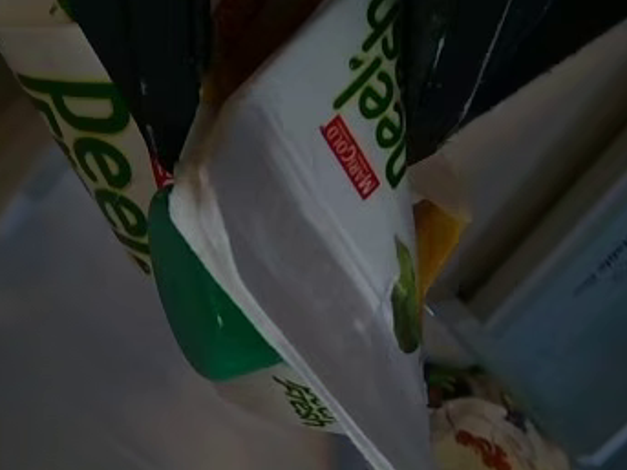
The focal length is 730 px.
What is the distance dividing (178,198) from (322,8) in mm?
30

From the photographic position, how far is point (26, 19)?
0.10 meters

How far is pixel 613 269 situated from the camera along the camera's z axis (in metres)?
0.72

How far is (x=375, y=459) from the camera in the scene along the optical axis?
8.9cm

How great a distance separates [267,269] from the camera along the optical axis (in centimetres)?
7.4

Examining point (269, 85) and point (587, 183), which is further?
point (587, 183)

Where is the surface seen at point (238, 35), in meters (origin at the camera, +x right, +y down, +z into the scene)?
(-0.009, -0.024, 0.089)

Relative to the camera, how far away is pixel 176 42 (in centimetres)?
7.6

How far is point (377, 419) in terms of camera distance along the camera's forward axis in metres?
0.09

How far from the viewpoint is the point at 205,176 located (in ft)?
0.21

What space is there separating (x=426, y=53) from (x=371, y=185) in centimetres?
1.6

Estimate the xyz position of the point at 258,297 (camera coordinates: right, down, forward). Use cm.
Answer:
(-0.6, 0.6, 7.3)

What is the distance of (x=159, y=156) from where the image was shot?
9.2cm

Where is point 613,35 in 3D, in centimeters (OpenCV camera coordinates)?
(28.2, -18.8, 73.4)

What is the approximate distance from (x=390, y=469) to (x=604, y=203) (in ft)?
2.35

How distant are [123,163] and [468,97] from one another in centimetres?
5.3

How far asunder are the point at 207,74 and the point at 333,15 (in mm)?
16

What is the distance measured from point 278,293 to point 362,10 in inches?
1.34

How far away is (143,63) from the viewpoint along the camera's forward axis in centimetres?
7.7
